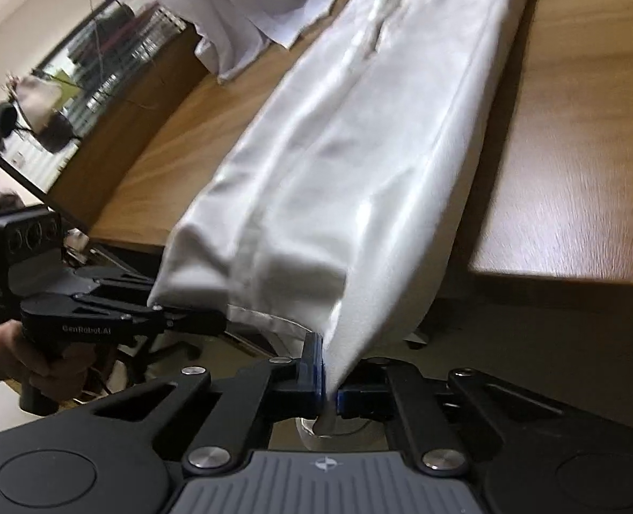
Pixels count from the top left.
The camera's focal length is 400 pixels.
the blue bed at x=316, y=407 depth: Blue bed not visible
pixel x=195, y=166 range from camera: 449 mm
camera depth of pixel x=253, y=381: 85 mm
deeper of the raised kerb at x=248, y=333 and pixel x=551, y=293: Raised kerb not found
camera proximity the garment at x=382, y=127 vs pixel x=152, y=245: The garment at x=382, y=127
